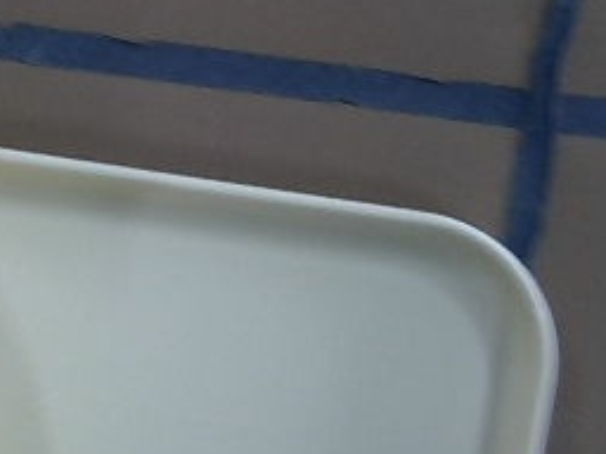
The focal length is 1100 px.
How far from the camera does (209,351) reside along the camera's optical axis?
10.83 inches

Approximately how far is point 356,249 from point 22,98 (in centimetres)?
9.2

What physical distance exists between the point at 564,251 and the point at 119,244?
11.1cm

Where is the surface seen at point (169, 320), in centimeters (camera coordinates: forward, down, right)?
(27.4, 2.3, -3.3)

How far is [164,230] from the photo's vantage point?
27.2cm

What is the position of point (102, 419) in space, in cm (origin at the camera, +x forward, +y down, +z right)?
(27.4, 4.8, -5.0)

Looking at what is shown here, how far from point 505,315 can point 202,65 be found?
0.318ft

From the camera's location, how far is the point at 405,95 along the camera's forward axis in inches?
11.03

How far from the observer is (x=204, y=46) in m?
0.276

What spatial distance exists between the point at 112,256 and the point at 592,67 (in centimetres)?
12.9

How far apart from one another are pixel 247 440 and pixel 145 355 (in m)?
0.033

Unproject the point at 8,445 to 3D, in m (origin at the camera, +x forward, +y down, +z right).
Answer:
(0.273, 0.055, -0.073)

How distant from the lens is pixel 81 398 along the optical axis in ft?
0.897

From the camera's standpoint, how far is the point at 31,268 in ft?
0.887

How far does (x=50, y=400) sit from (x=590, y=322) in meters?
0.136

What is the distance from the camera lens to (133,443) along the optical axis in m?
0.275

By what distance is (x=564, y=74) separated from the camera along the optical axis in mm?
283

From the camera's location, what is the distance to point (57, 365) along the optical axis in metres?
0.273
